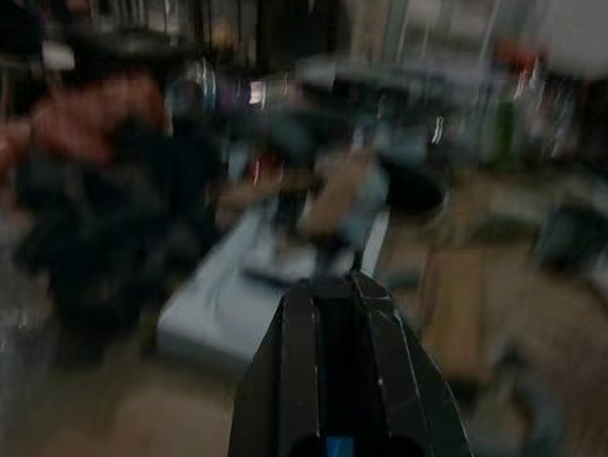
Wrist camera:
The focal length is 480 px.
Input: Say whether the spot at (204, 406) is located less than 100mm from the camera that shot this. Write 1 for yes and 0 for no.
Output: 0
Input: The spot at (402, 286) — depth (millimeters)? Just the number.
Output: 347
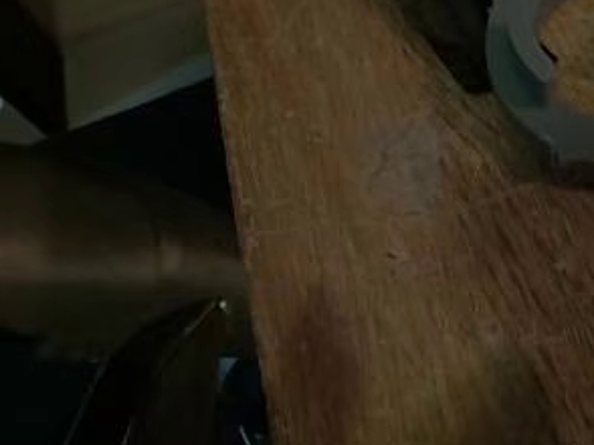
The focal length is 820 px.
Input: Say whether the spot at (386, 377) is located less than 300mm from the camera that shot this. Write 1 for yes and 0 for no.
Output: 1
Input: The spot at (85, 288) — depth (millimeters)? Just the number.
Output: 376
